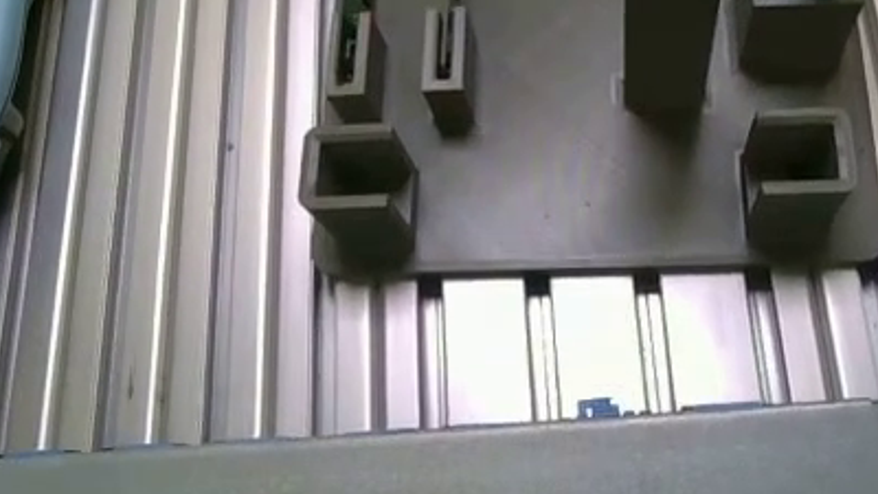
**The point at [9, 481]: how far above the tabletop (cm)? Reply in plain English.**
Measured up from the tabletop, the point at [9, 481] is at 17.3cm.

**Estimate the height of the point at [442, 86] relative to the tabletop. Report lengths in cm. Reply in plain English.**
The point at [442, 86] is 3.0cm above the tabletop.

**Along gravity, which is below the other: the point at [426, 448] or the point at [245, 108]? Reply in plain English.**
The one that's lower is the point at [245, 108].

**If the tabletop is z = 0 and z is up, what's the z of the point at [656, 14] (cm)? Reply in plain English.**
The point at [656, 14] is 6.7cm above the tabletop.

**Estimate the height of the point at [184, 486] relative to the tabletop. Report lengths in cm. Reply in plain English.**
Relative to the tabletop, the height of the point at [184, 486] is 17.3cm.

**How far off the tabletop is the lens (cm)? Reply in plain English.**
The camera is 29.8cm above the tabletop.

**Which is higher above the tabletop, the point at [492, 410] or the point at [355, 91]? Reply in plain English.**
The one that's higher is the point at [355, 91].

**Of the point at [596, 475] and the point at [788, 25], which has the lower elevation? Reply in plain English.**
Of the point at [596, 475] and the point at [788, 25], the point at [788, 25] is lower.

